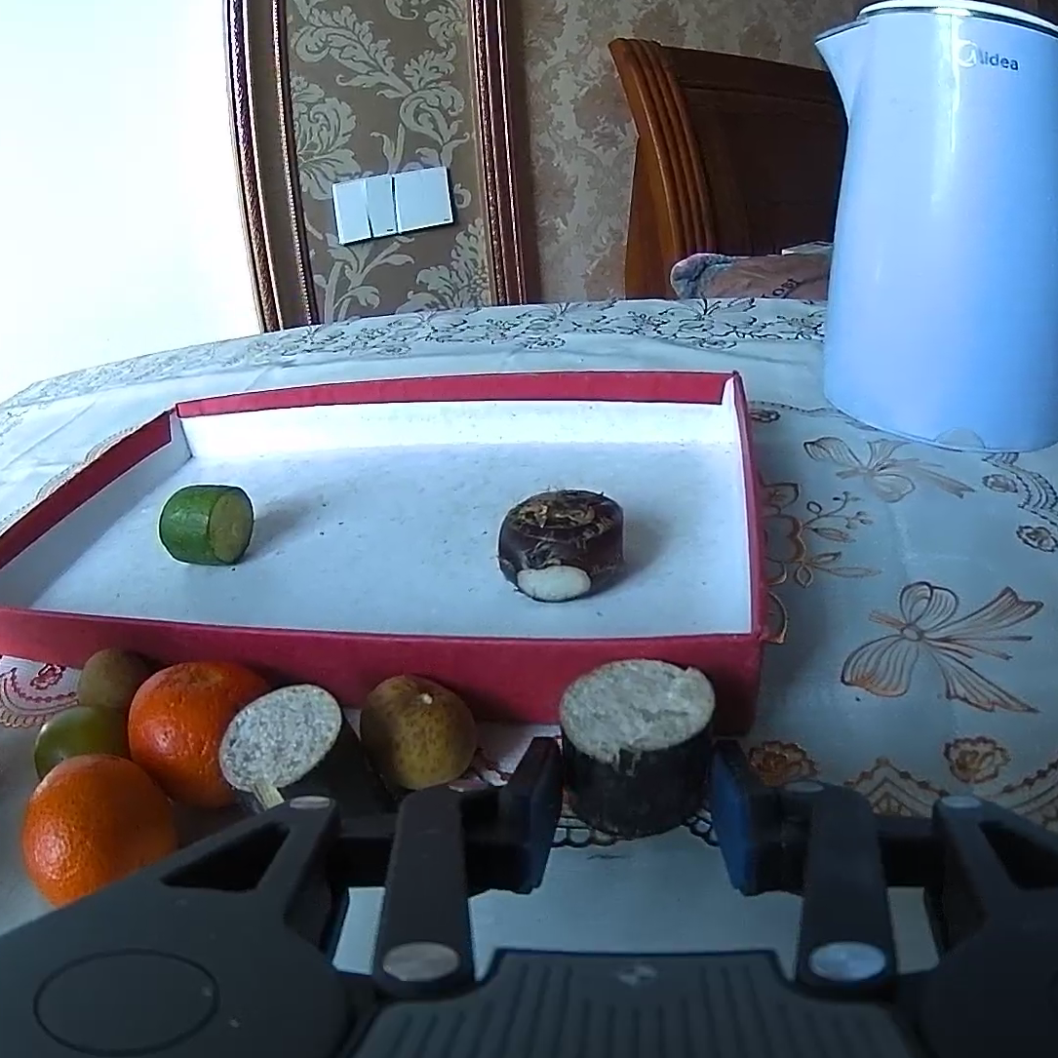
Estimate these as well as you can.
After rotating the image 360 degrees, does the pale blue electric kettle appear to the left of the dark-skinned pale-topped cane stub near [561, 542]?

No

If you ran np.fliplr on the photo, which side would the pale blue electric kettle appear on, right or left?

Left

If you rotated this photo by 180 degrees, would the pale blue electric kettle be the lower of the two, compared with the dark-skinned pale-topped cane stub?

Yes

